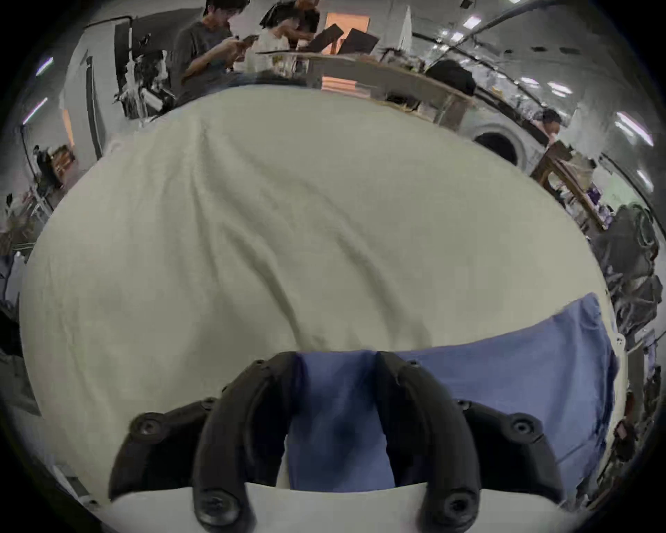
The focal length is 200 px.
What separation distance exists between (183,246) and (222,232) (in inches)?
1.35

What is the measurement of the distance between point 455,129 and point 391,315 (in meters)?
1.235

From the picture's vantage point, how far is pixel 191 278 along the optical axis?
0.111 metres

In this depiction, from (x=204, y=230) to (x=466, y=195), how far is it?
315 millimetres

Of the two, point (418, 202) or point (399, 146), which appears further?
point (399, 146)

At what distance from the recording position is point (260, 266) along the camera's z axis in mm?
123

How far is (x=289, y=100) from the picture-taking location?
39.7cm

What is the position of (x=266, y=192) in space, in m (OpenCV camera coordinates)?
(-0.059, -0.067, 0.162)

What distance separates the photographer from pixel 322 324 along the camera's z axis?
0.109 m

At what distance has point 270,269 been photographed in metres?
0.123

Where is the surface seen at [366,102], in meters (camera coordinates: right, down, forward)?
(0.113, -0.564, 0.518)

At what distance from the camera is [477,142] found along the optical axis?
0.785 m

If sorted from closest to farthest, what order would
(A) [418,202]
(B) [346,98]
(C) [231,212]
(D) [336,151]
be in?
1. (C) [231,212]
2. (A) [418,202]
3. (D) [336,151]
4. (B) [346,98]

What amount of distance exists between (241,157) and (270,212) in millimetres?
110

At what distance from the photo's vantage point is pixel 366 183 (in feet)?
0.630

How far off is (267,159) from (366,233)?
0.144 meters

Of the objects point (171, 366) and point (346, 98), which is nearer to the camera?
point (171, 366)

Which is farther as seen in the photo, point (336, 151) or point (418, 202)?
point (336, 151)

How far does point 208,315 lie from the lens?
101 mm

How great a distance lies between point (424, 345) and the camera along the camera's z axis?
0.359 ft

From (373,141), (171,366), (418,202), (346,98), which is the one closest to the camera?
(171,366)

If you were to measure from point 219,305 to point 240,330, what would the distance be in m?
0.021

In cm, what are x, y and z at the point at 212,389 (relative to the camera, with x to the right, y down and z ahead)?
(-6.5, 6.6, 8.0)
